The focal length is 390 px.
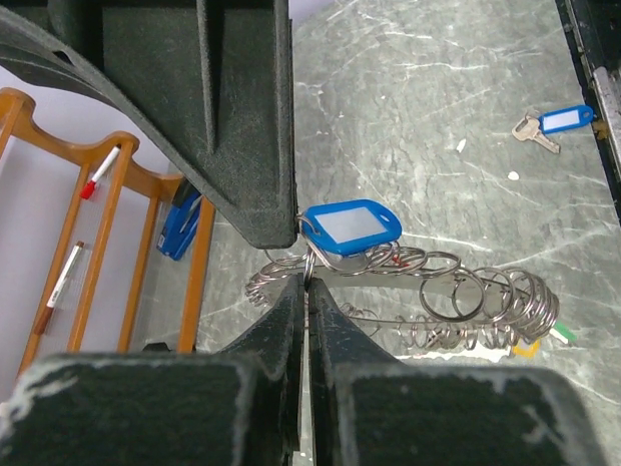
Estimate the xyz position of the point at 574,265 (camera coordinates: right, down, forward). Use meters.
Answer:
(0.229, 0.028, 0.336)

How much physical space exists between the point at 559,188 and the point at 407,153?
17.2cm

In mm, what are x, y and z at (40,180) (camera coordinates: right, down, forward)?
(-434, -84, 626)

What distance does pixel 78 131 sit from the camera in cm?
70.8

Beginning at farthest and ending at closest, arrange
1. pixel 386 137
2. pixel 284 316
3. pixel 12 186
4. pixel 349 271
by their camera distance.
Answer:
pixel 12 186 → pixel 386 137 → pixel 349 271 → pixel 284 316

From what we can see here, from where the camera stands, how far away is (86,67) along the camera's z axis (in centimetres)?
10.7

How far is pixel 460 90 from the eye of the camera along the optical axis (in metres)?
0.466

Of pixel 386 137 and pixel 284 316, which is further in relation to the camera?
pixel 386 137

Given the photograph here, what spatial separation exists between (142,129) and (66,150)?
63.4cm

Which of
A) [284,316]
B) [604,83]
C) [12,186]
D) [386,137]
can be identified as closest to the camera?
[284,316]

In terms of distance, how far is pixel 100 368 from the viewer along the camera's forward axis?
1.36 inches

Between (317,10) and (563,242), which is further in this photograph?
(317,10)

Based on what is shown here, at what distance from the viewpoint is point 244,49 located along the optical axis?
0.383 feet

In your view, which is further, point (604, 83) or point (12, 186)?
point (12, 186)

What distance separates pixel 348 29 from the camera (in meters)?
0.633

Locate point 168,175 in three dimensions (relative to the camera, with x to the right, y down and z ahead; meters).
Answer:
(-0.260, -0.104, 0.720)

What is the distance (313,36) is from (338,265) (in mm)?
651

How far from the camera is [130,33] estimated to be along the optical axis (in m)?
0.115

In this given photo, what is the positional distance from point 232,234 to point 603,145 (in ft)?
1.584

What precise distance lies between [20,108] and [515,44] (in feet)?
2.073

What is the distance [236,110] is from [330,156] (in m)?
0.449

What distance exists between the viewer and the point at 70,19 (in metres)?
0.109

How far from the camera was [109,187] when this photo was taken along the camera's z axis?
1.953 ft
